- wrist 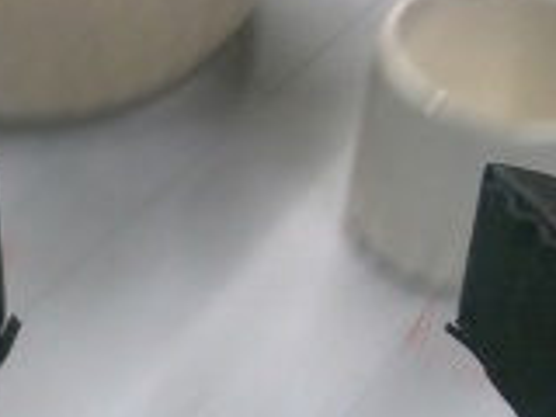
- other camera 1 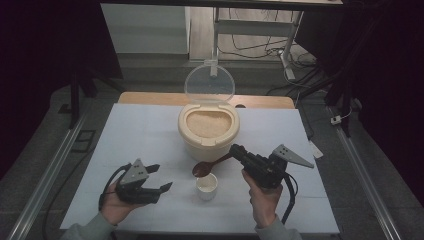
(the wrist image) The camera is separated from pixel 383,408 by 20.5 centimeters.
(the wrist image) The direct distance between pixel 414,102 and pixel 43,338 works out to 11.9 centimeters.
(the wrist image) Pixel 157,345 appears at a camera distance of 21.1 centimeters.
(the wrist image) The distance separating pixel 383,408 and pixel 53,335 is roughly 9.5 centimeters.
